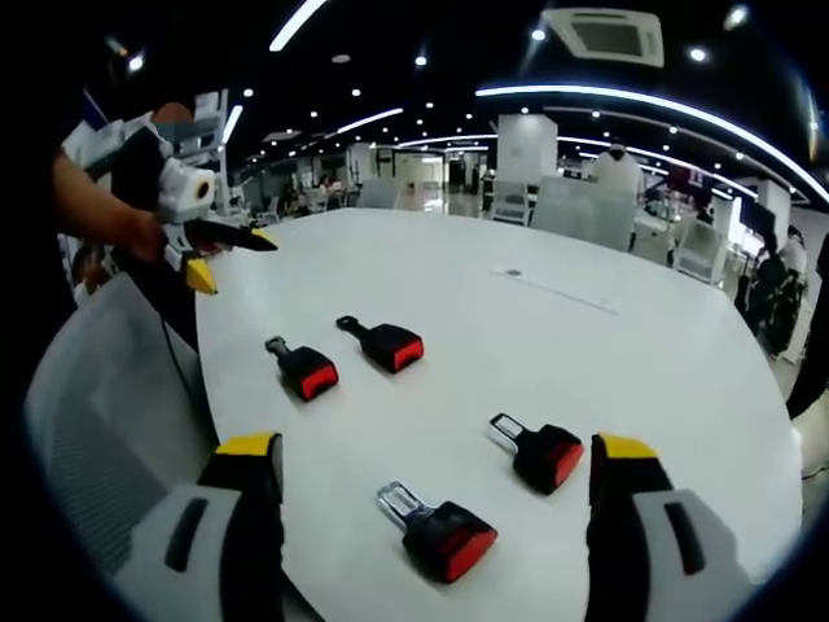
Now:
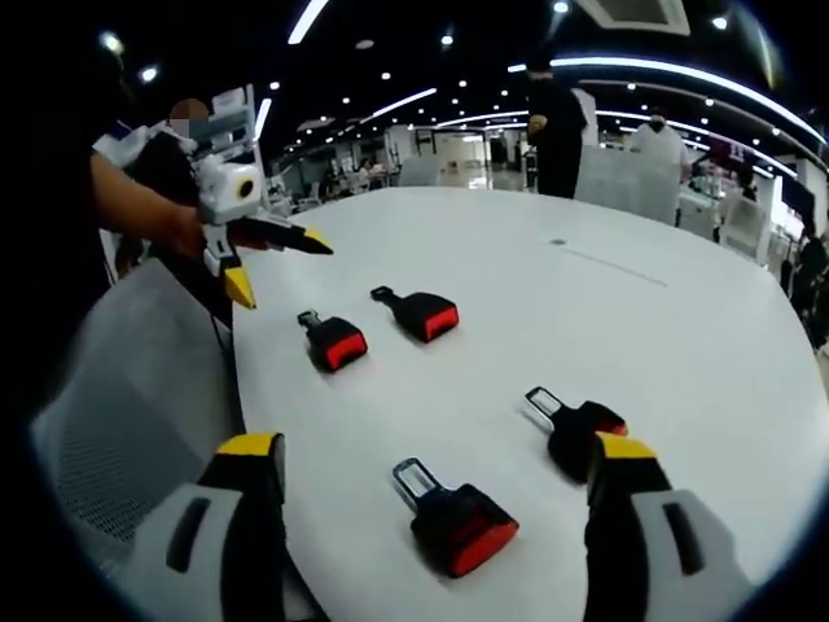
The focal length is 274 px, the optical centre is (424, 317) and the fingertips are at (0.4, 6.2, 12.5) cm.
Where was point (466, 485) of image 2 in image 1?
[447, 502]
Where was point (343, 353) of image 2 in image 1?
[317, 383]
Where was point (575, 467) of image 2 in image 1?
[541, 481]
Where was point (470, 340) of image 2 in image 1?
[435, 369]
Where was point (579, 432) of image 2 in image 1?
[541, 451]
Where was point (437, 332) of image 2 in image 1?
[404, 363]
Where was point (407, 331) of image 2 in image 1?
[374, 361]
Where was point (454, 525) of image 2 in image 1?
[441, 538]
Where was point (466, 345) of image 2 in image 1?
[432, 375]
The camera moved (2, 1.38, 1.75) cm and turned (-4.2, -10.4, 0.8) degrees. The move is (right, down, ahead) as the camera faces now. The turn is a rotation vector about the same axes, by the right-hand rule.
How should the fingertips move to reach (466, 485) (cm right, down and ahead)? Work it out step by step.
Same point in image 1: (447, 502)
Lens distortion: too large to triangulate
Estimated depth ≈ 14.0 cm
Right of the camera ≈ 2.6 cm
Down from the camera ≈ 10.0 cm
Offset = (right, down, depth) - fingertips = (2.6, 10.0, 14.0) - (0.4, 6.2, 12.5) = (2.2, 3.8, 1.5) cm
Would closing now pinch that exact spot? no
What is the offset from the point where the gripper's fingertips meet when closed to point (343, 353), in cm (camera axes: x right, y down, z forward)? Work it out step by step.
Same point in image 1: (317, 383)
Lens distortion: too large to triangulate
Estimated depth ≈ 26.7 cm
Right of the camera ≈ -8.1 cm
Down from the camera ≈ 3.6 cm
Offset = (right, down, depth) - fingertips = (-8.1, 3.6, 26.7) - (0.4, 6.2, 12.5) = (-8.5, -2.6, 14.2) cm
Would closing now pinch that exact spot? no
